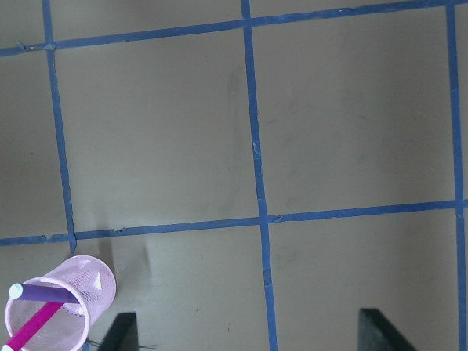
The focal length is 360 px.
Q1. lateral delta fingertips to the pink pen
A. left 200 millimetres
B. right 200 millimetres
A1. A.

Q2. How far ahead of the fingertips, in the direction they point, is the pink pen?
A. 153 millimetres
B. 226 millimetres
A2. B.

